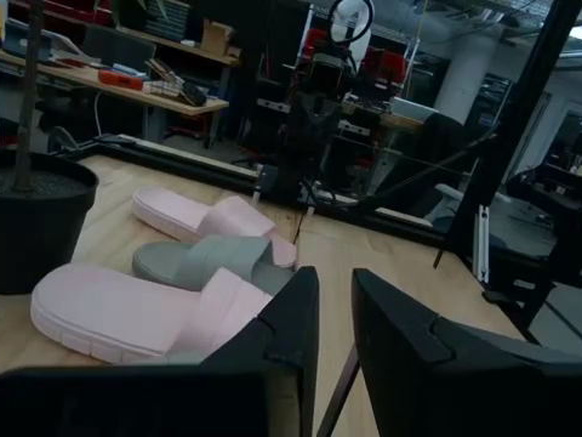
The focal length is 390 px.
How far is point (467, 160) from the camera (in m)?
0.757
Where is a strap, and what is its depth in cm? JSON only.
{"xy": [233, 219], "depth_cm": 49.0}
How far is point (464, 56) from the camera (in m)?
4.675
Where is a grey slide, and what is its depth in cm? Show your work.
Location: (177, 265)
Edges: (134, 258), (281, 267)
Size in pixels = √((281 - 134)² + (267 - 258)²) = 147 px
Real size ≈ 15.8 cm
Distance = focal length · real size / size in pixels = 390 · 15.8 / 147 = 41.9 cm
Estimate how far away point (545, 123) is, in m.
4.668
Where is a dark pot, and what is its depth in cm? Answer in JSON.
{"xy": [12, 234], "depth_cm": 30.9}
